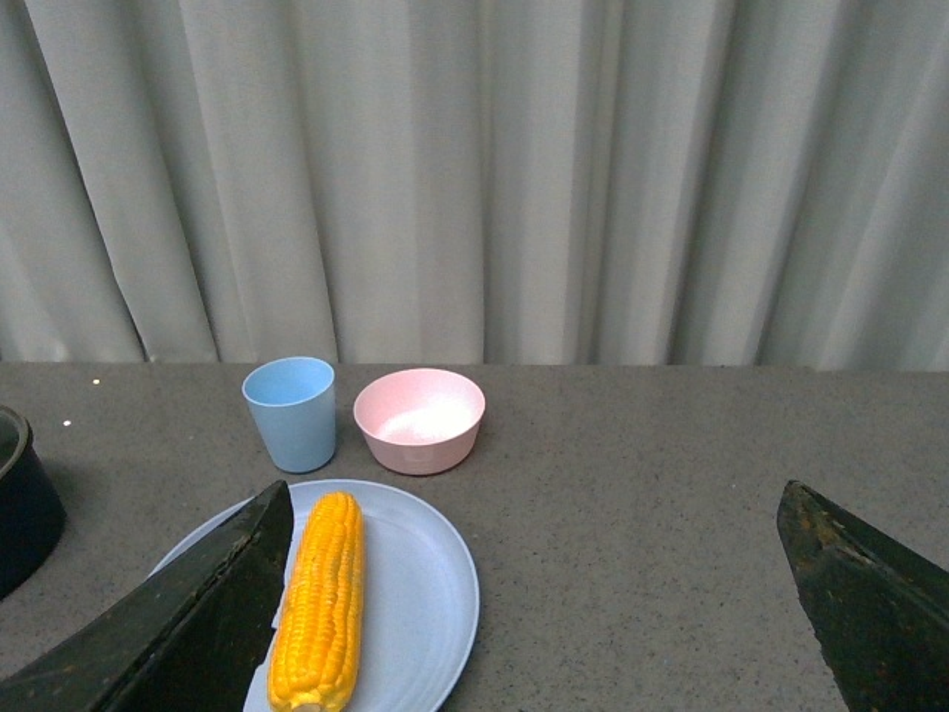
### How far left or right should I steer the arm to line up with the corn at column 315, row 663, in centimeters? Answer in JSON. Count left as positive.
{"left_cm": 9.4}

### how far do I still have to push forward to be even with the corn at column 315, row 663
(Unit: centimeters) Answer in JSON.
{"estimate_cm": 11.6}

